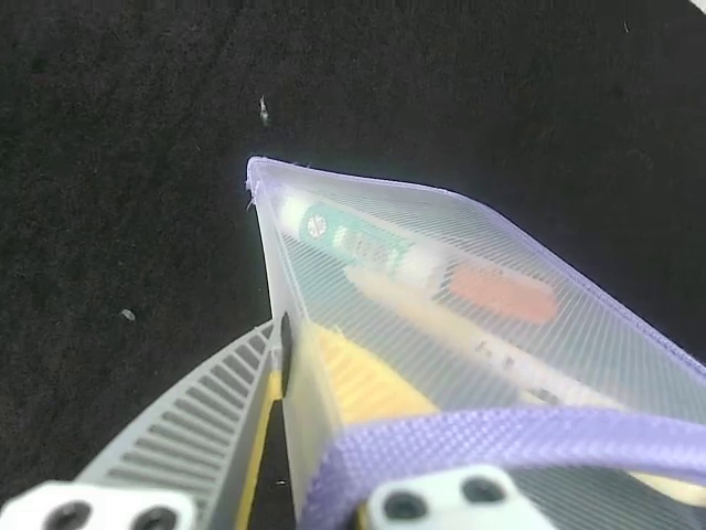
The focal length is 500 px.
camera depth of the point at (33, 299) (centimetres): 23
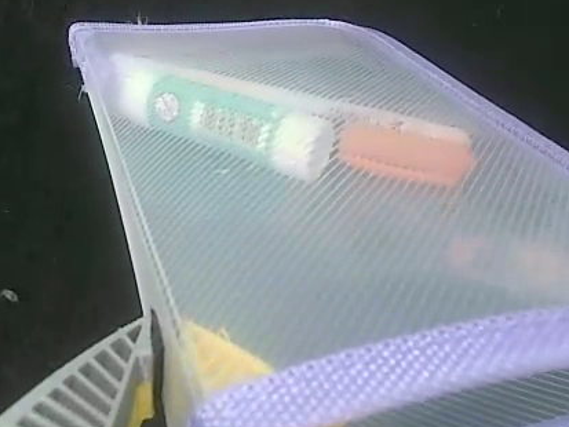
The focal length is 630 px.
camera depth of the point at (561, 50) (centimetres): 30
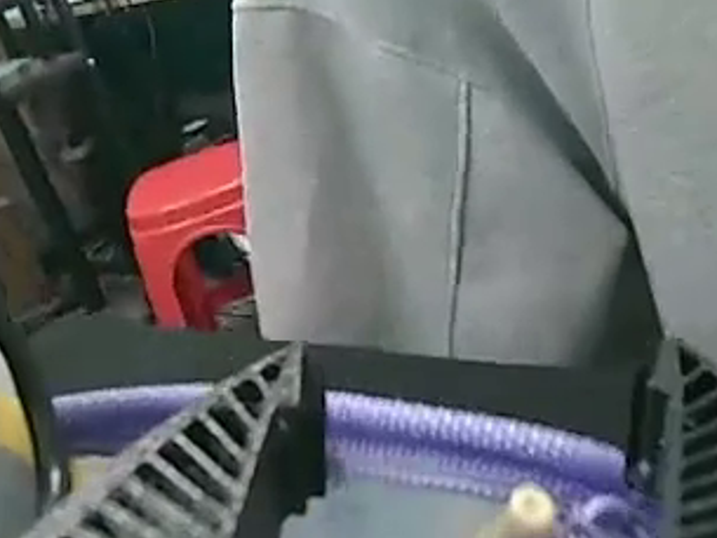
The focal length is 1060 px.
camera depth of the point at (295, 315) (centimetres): 57
